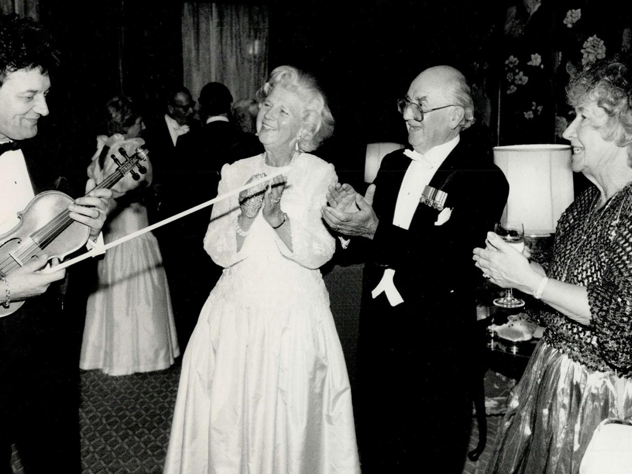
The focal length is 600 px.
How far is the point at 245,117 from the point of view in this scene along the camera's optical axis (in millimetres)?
5167

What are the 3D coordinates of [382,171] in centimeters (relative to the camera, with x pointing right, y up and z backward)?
(29, 28, -260)

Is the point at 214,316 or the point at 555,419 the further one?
the point at 214,316

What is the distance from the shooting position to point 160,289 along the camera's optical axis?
158 inches

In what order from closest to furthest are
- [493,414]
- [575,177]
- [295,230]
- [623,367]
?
1. [623,367]
2. [295,230]
3. [493,414]
4. [575,177]

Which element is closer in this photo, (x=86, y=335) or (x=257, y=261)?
(x=257, y=261)

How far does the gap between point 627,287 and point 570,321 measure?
0.81ft

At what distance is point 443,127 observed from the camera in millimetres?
2402

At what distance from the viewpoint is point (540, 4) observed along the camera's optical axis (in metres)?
4.35

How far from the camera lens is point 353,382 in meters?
3.67

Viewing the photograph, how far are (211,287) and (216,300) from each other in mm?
2704

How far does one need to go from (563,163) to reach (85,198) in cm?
242

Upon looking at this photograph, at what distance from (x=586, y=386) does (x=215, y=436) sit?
1.35m

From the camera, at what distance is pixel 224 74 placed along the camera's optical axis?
904 cm

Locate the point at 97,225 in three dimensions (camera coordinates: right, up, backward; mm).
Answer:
(-713, 37, -1959)

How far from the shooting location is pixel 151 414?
3.41 metres

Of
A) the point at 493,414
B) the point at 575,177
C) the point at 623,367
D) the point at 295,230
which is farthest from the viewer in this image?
the point at 575,177

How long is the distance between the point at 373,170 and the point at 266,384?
9.51ft

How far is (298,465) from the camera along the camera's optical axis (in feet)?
7.50

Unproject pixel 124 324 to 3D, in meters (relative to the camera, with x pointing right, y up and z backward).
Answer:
(-1.25, -0.57, -3.90)

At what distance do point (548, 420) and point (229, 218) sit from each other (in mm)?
1347

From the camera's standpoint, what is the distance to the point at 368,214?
88.4 inches

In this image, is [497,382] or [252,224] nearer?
[252,224]
